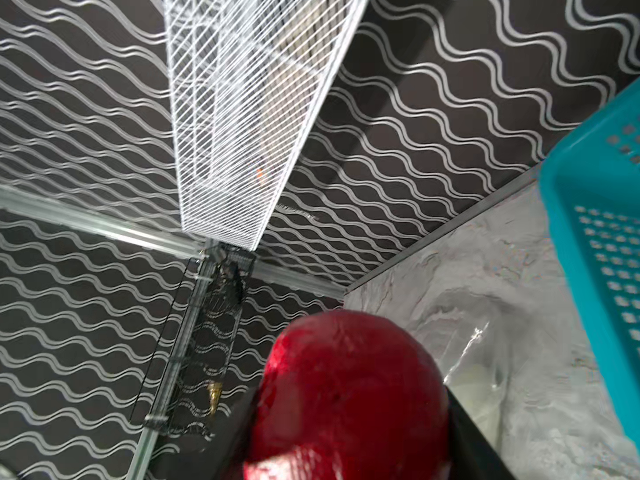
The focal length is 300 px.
For this image, determine the depth of the red round fruit at (350, 402). Give it in centimetres.
Answer: Its depth is about 6.5 cm.
Estimate depth: the spot at pixel (29, 252). Give it in centimetres.
Answer: Around 71.4 cm.
Which is the more faraway one, the spot at pixel (515, 390) or the spot at pixel (78, 423)?
Answer: The more distant is the spot at pixel (78, 423).
How far does the spot at pixel (452, 443) lie from the point of view of this shot? Give it in centimetres.
Answer: I'd estimate 6.7 cm.
Which one is less deep in the scene, the spot at pixel (9, 330) or the spot at pixel (157, 134)?
Answer: Going with the spot at pixel (157, 134).
What's the range from the camera to the spot at pixel (107, 205)? Give it in centimetres.
Answer: I'd say 73.6 cm.
Distance from the spot at pixel (78, 423) to the spot at pixel (157, 134)? Give it in centimetres.
Answer: I get 55.8 cm.
How far would I have to move to get from the spot at pixel (107, 205) to the spot at pixel (29, 252) in a straight line? Give it in centimetres.
Answer: It's about 18.0 cm.
